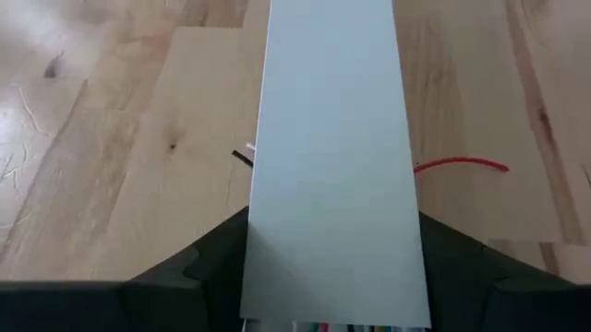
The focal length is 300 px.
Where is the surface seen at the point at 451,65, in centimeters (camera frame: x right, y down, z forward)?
(8.6, -5.7, 16.6)

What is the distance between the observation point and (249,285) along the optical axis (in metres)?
0.08

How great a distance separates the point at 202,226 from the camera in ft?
0.45

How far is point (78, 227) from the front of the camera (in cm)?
14.0

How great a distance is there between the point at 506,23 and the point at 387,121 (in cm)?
13.9

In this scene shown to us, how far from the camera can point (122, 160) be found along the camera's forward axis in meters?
0.15

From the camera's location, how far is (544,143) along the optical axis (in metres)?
0.15

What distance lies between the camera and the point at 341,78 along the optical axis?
10.7cm

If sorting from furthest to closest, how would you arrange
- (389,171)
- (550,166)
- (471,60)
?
(471,60) > (550,166) > (389,171)

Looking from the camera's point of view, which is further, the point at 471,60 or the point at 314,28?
the point at 471,60

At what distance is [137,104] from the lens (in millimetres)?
164

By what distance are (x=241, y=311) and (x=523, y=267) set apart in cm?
6.7

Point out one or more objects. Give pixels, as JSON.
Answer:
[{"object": "red wire", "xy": [462, 160]}]

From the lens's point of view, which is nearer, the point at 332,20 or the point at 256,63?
the point at 332,20

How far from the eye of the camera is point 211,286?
66 millimetres

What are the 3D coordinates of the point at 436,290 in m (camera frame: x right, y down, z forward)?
(0.038, 0.034, 0.081)

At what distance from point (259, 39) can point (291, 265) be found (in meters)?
0.14

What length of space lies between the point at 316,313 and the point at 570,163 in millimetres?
148
